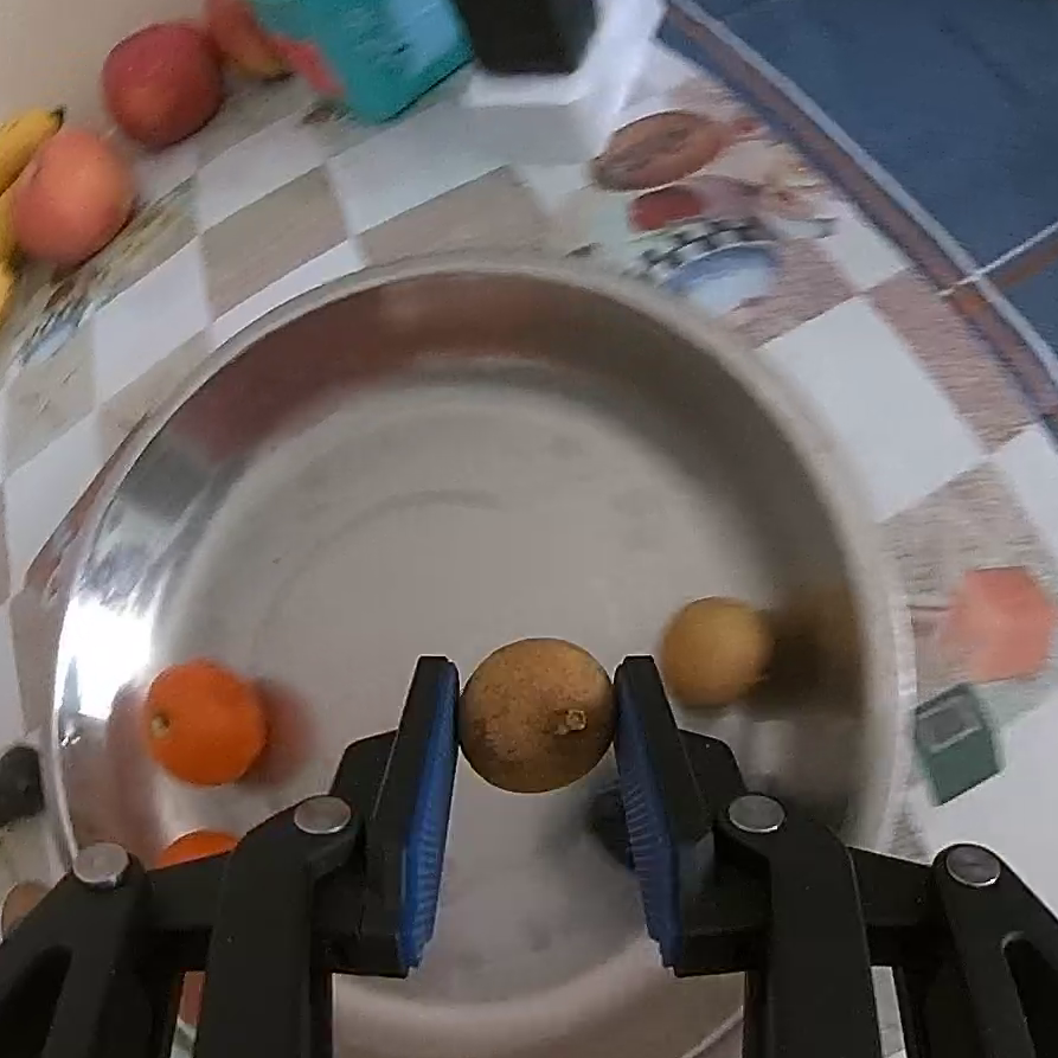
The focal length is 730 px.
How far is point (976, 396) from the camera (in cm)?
17.2
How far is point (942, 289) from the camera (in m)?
0.186
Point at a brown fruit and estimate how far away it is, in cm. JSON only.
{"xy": [533, 706], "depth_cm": 10.9}
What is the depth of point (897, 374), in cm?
18.1
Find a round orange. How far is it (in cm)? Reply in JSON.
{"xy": [205, 723], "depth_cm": 17.1}
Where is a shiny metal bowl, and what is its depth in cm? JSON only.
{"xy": [455, 455], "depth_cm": 21.0}
